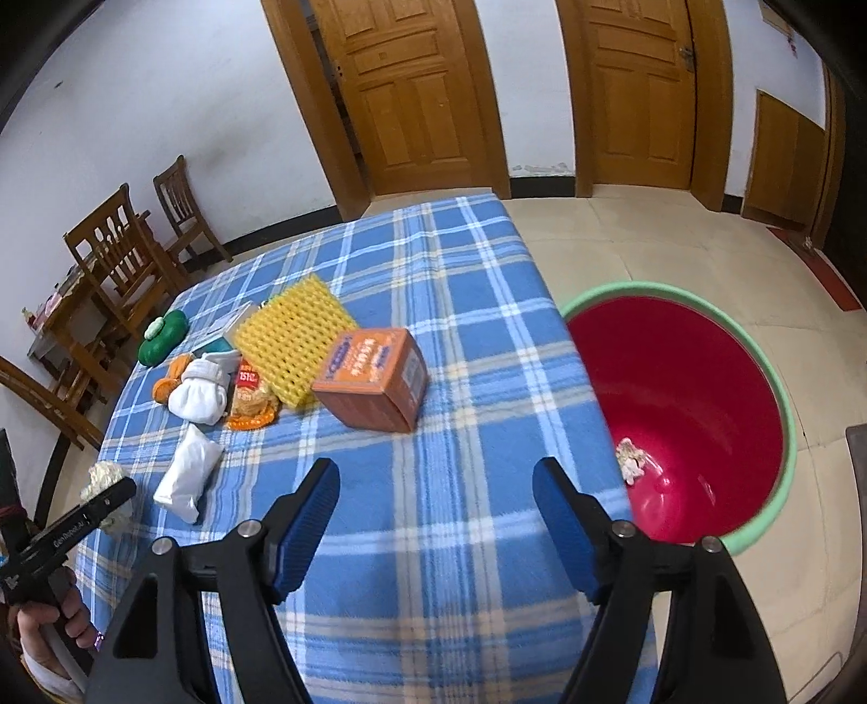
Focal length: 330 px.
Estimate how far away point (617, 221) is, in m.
1.280
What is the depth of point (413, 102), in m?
1.386
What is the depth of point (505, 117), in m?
1.208
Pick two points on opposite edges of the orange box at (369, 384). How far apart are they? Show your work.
Real span ≈ 5.9 cm
Edge pixels: (365, 428), (376, 328)
Apparent span = √((376 − 365)² + (428 − 328)²) = 101 px
